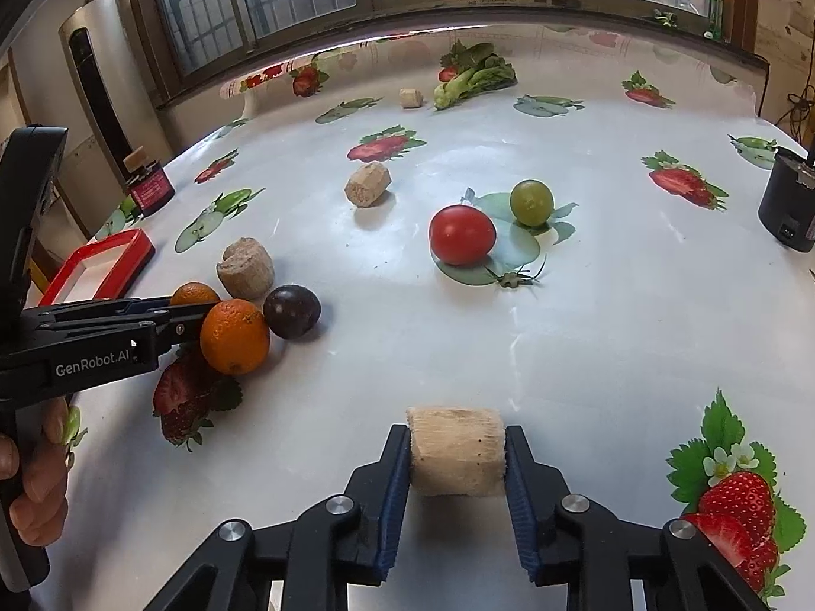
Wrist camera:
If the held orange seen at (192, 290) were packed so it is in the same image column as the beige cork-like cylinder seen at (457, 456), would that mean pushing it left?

no

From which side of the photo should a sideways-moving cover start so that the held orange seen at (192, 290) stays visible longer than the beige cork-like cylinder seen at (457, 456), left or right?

right

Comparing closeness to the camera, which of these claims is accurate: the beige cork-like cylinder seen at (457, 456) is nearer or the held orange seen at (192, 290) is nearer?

the beige cork-like cylinder is nearer

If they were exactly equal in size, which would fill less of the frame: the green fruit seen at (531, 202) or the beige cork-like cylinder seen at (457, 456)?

the green fruit

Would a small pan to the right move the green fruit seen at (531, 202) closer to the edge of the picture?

no

